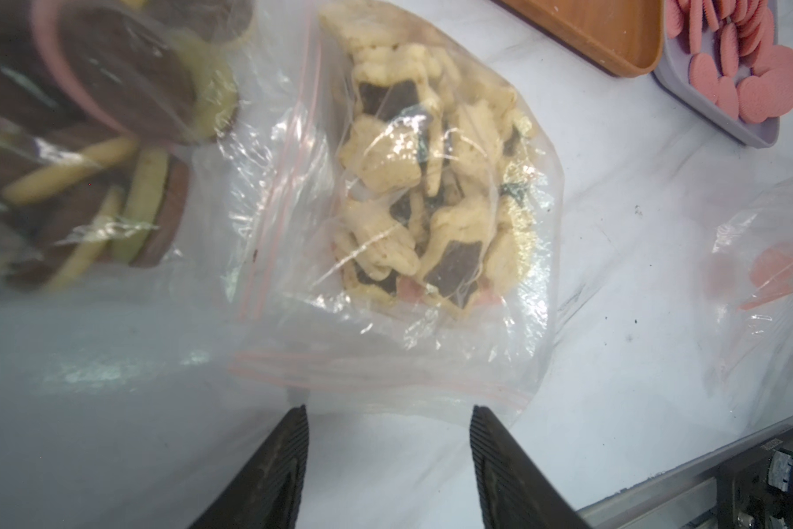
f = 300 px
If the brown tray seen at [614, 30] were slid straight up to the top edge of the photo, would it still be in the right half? yes
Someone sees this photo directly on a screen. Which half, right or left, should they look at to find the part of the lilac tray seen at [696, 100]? right
